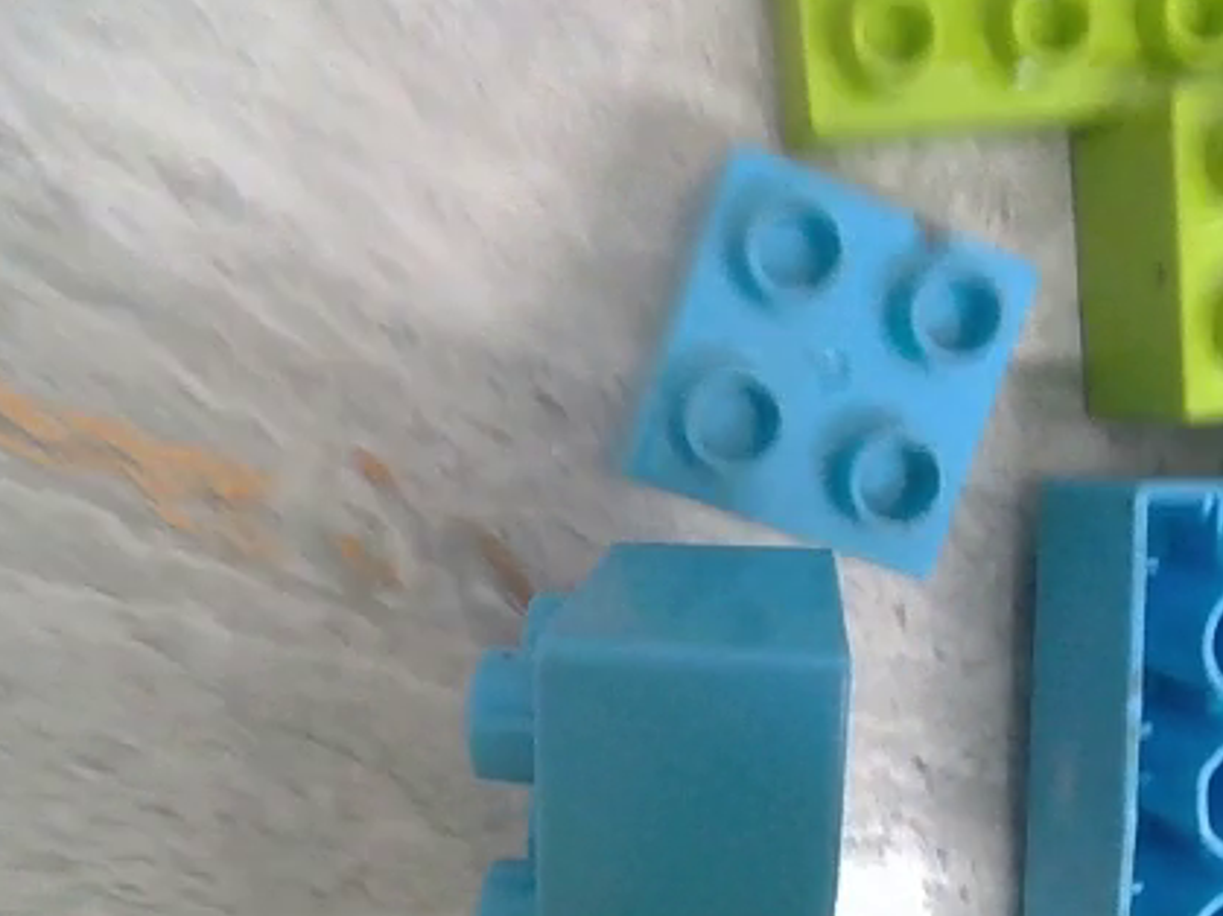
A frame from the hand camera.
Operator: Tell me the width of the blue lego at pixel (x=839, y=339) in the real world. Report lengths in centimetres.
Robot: 3.2 centimetres
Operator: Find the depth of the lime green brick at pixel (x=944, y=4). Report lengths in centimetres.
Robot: 11.2 centimetres
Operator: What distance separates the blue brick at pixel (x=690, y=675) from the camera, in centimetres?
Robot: 6.6 centimetres
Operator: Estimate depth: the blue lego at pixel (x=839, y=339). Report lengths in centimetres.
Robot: 10.6 centimetres
